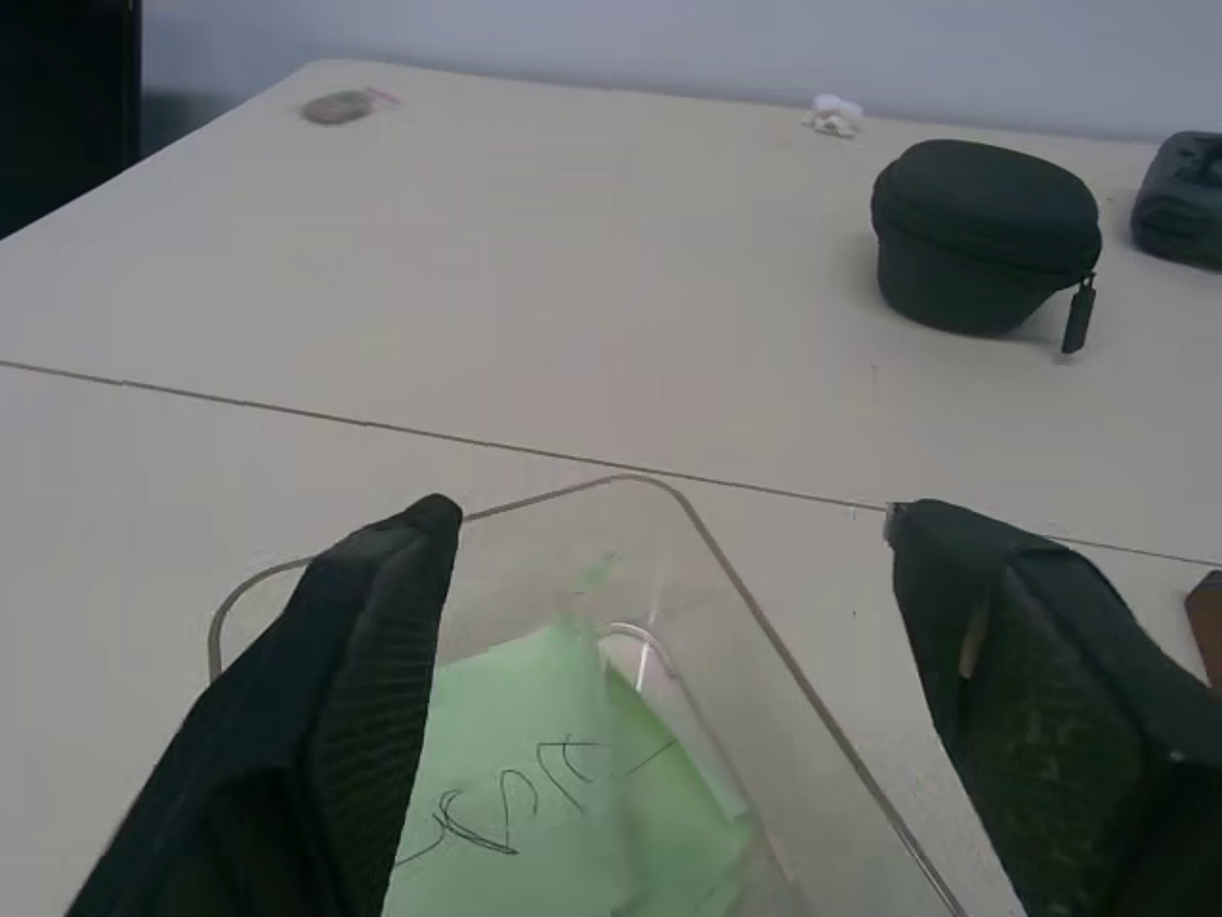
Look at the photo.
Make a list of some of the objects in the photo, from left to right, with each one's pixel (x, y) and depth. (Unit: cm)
- crumpled white tissue: [829, 113], 53.2 cm
- black case: [974, 237], 30.8 cm
- black case: [1177, 211], 40.2 cm

